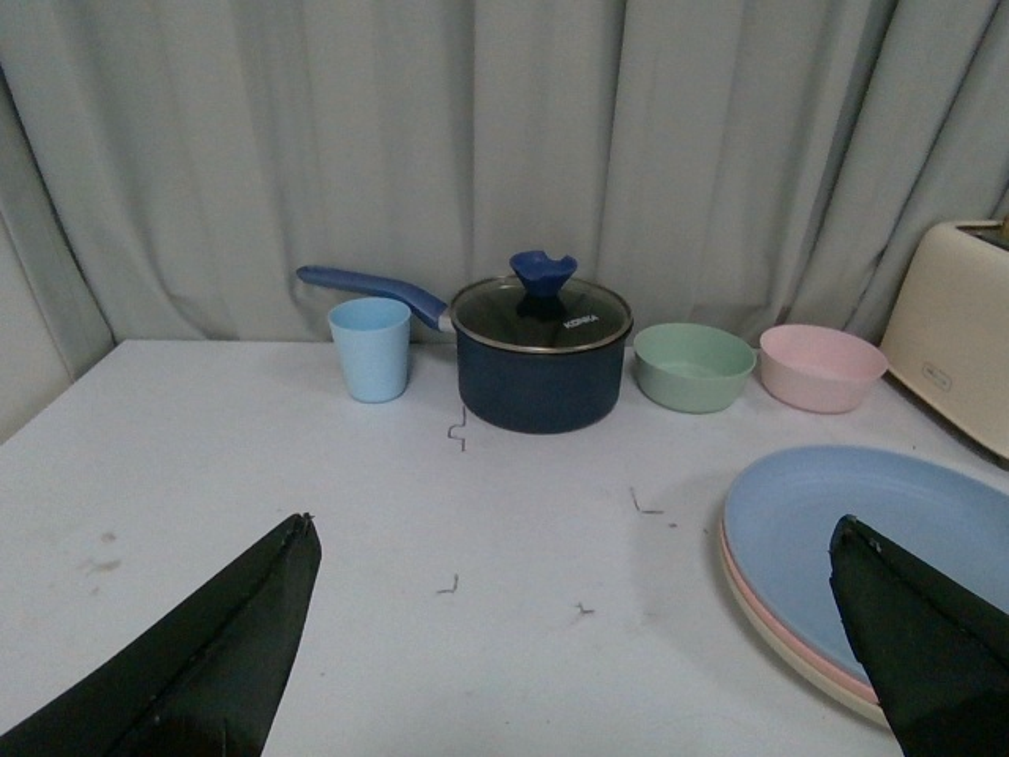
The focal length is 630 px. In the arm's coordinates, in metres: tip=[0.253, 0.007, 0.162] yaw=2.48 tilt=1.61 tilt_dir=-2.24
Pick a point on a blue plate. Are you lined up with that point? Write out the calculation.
Blue plate: at (785, 503)
Where the gripper would land if lowered straight down: below the picture
Error right in the picture ≈ 0.213 m
Error up in the picture ≈ 0.295 m
Picture right, in the arm's axes = (cos(yaw), sin(yaw)) = (cos(2.48), sin(2.48)) = (-0.789, 0.614)
Picture up, in the arm's axes = (-sin(yaw), cos(yaw)) = (-0.614, -0.789)
Move = error right * picture right + error up * picture up = 0.213 * (-0.789, 0.614) + 0.295 * (-0.614, -0.789) = (-0.349, -0.102) m
New position = tip + move = (0.253, 0.007) + (-0.349, -0.102) = (-0.096, -0.095) m
Distance to move = sqrt((-0.349)^2 + (-0.102)^2) = 0.364 m
Lined up (within 0.02 m)? 0.364 >= 0.02, so no
